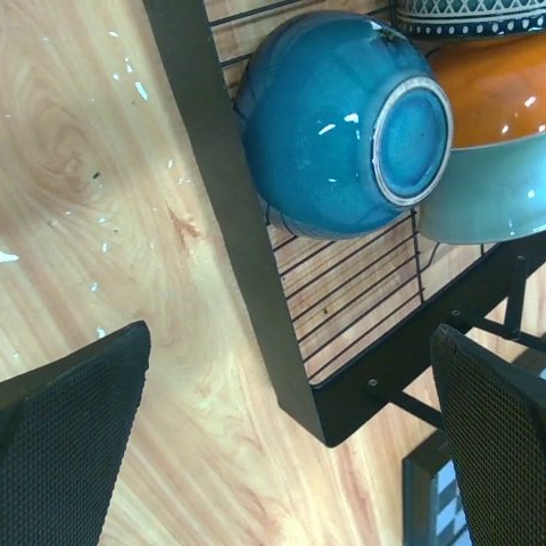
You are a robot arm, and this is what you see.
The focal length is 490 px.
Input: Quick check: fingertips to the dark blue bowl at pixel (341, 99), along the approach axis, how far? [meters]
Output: 0.113 meters in the pointing direction.
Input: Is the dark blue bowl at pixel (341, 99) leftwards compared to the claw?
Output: No
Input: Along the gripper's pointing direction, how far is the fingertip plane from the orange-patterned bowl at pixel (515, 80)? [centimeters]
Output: The orange-patterned bowl at pixel (515, 80): 17.4 centimeters.
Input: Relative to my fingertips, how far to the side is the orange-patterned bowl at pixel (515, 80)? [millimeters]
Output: Estimate: 121 millimeters right.
